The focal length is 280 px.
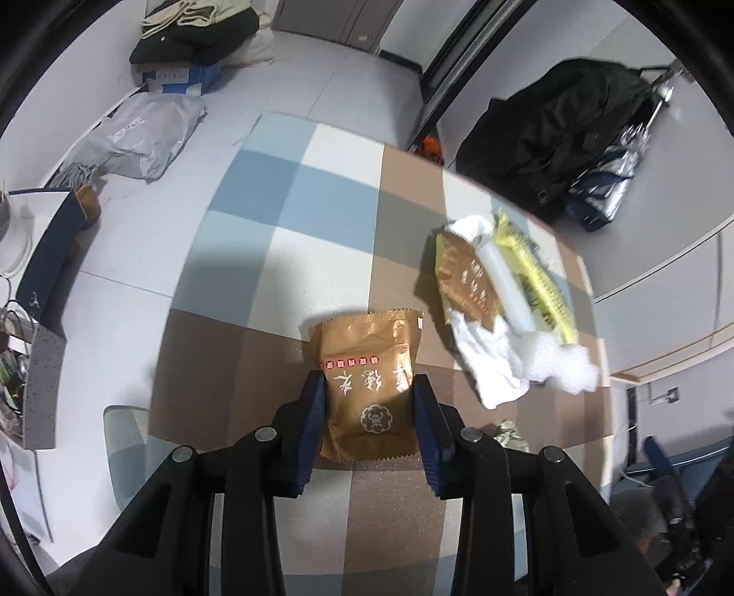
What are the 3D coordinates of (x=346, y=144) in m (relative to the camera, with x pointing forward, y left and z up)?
(0.206, 0.016, 0.140)

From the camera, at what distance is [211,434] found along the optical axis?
0.346ft

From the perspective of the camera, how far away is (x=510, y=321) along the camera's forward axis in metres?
0.193

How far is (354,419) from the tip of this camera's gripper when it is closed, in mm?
24

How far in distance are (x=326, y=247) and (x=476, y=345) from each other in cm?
10.7

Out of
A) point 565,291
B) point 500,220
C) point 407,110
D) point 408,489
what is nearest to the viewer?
point 408,489

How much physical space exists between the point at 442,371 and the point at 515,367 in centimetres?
5.3

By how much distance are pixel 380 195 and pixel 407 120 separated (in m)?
1.230

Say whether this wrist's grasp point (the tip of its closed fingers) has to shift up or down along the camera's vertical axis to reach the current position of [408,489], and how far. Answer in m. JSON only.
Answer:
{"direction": "down", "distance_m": 0.062}

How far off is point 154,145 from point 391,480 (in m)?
0.814

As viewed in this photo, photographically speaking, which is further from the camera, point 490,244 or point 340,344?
point 490,244

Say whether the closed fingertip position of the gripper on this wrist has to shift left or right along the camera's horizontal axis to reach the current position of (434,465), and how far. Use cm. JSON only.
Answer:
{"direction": "right", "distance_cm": 2.0}

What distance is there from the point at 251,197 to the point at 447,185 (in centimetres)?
17.4

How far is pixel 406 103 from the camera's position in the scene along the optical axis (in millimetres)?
1188

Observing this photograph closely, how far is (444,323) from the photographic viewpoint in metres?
0.178

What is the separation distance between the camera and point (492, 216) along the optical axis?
250 millimetres

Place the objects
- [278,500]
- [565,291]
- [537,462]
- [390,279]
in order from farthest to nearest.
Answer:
1. [565,291]
2. [390,279]
3. [278,500]
4. [537,462]

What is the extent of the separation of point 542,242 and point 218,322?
0.330m

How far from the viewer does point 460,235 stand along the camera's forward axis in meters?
0.187

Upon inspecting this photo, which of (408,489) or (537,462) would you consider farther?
(408,489)

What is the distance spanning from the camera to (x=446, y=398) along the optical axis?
0.527 feet

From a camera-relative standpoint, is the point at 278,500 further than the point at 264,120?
No

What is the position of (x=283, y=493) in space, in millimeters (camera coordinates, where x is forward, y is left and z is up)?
(62, 22, -48)

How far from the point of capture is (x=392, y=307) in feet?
0.549

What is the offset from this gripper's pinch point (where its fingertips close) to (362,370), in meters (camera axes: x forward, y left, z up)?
(-0.020, 0.001, 0.012)

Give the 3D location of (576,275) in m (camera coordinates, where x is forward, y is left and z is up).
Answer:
(0.294, -0.276, 0.049)

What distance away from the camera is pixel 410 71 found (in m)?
1.520
